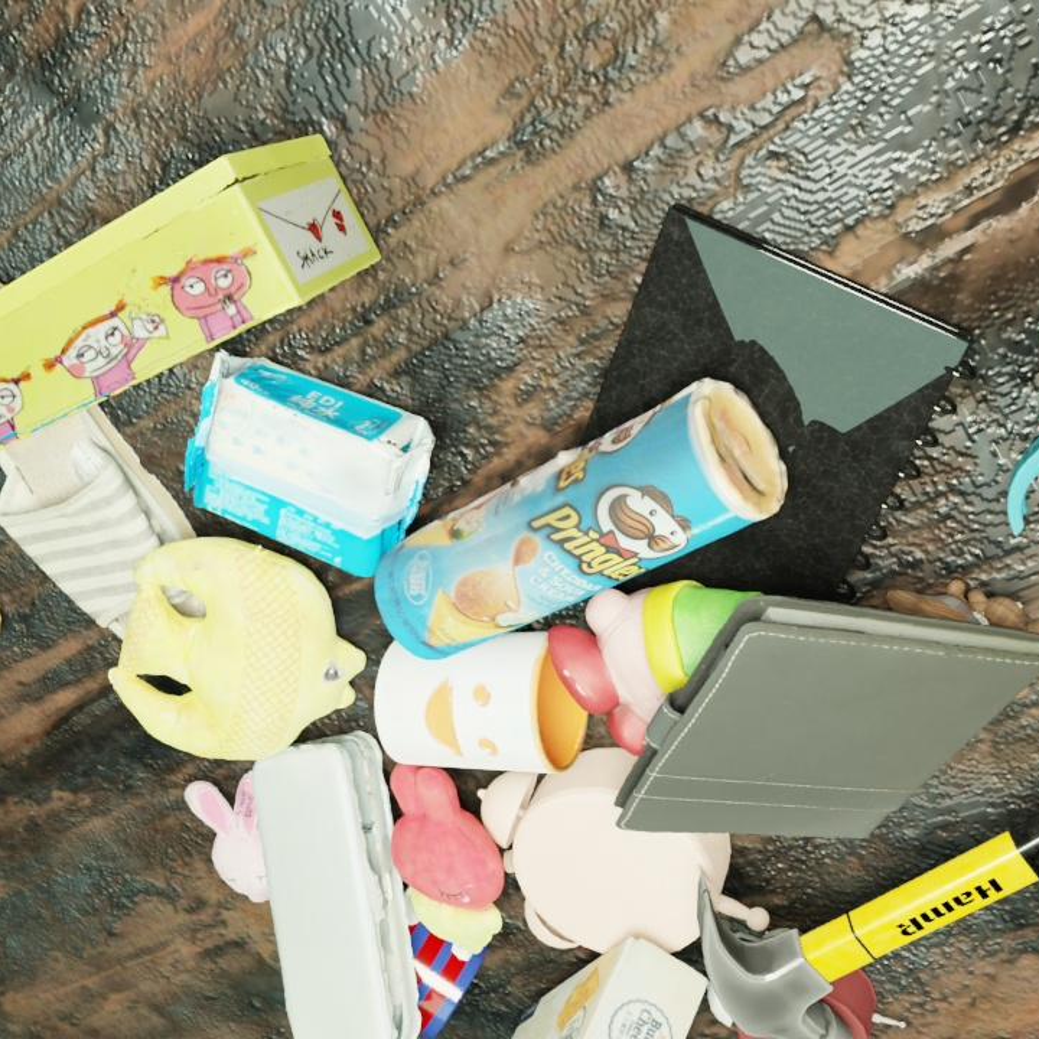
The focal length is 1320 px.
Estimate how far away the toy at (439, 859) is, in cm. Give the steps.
Opposite edges: (398, 764), (480, 950)
Physical span ≈ 12.9 cm
Span in pixels = sqrt((480 - 398)^2 + (950 - 764)^2) = 203 px
Depth = focal length * physical span / span in pixels = 1320 * 12.9 / 203 = 83.9 cm
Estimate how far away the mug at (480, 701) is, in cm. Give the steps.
Opposite edges: (373, 715), (588, 716)
Physical span ≈ 12.8 cm
Span in pixels = sqrt((588 - 373)^2 + (716 - 715)^2) = 215 px
Depth = focal length * physical span / span in pixels = 1320 * 12.8 / 215 = 78.6 cm
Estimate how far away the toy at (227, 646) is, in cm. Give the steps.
Opposite edges: (111, 669), (364, 667)
Physical span ≈ 16.1 cm
Span in pixels = sqrt((364 - 111)^2 + (669 - 667)^2) = 253 px
Depth = focal length * physical span / span in pixels = 1320 * 16.1 / 253 = 84.0 cm
